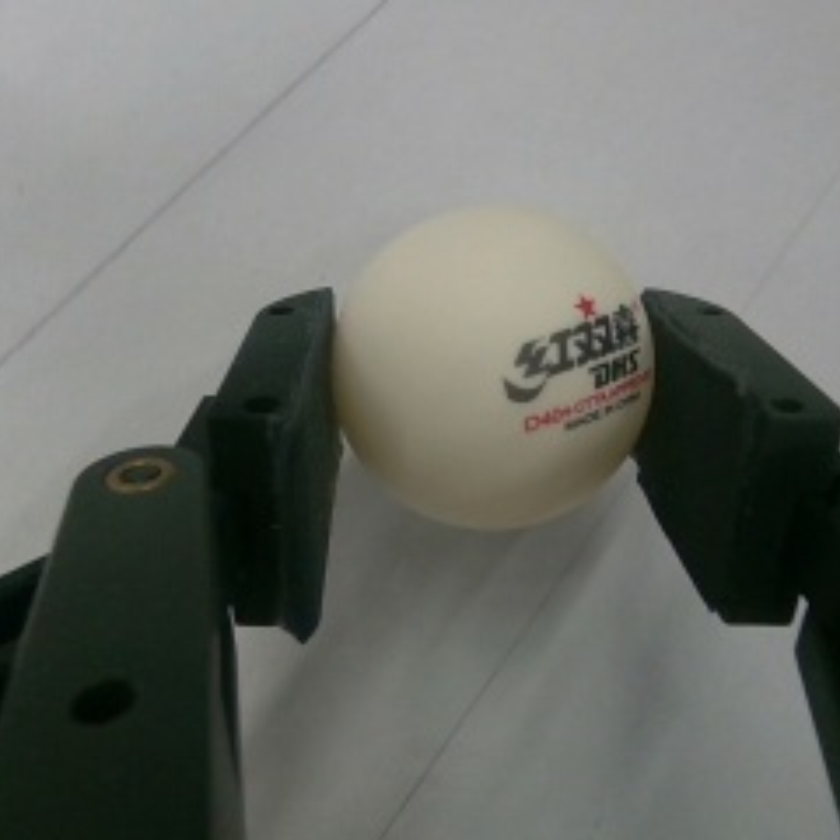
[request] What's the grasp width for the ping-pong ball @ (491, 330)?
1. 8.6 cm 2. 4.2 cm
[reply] 2
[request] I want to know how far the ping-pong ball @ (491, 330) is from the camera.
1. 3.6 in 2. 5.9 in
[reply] 1
